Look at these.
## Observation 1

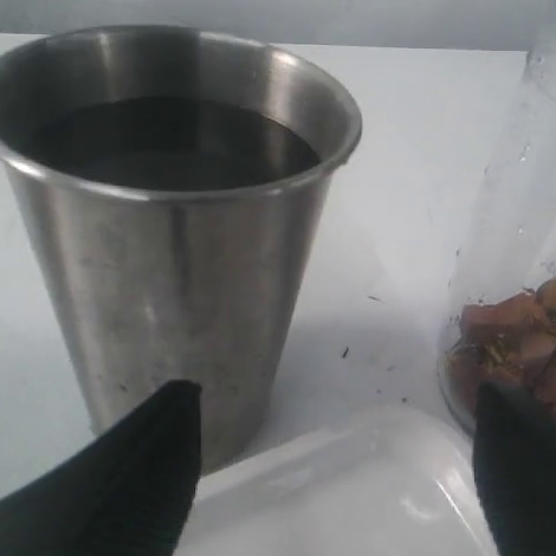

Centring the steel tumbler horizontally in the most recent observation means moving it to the right.
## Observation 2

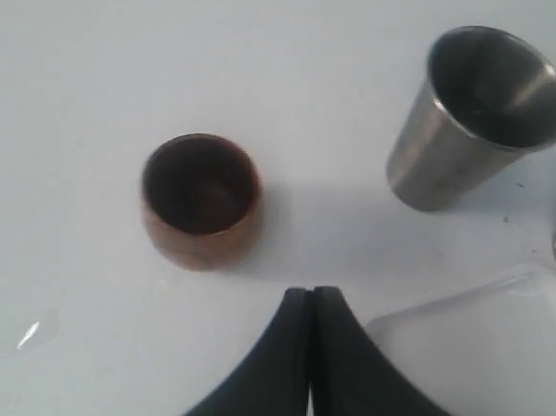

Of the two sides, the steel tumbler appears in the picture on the right.
